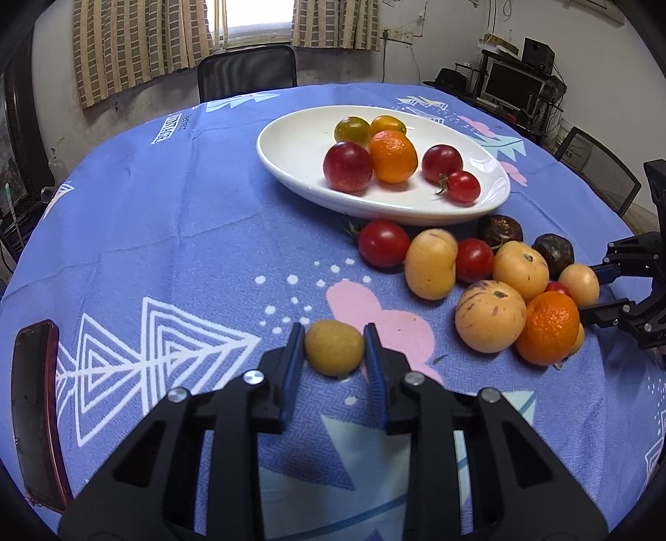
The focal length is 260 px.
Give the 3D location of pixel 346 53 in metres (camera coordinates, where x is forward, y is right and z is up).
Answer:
(1.043, 0.076, 1.158)

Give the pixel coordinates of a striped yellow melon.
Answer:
(578,282)

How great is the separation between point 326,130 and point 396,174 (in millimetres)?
144

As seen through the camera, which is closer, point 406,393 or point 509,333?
point 406,393

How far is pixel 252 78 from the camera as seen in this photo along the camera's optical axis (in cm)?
83.0

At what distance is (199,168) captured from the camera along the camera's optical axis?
24.1cm

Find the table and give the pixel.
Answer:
[215,160]

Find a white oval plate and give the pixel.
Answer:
(291,166)

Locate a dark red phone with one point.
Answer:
(35, 408)

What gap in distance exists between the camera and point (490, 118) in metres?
0.43

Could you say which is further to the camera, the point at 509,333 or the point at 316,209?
the point at 316,209

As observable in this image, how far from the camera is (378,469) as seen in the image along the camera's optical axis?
0.08m

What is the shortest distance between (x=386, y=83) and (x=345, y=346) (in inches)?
64.16

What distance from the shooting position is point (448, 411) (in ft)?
0.20

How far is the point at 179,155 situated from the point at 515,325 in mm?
376

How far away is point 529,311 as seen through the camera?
11.3cm

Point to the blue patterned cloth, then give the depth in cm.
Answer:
(166, 249), 16.0 cm

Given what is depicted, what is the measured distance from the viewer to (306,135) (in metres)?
0.27

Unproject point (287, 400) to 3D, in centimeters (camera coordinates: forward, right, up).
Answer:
(7.6, -1.5, -4.5)

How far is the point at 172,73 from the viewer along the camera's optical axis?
0.77m

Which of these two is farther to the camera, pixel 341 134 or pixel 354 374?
pixel 341 134

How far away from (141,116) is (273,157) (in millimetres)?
1258

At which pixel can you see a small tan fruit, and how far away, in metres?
(333,349), 0.105 metres
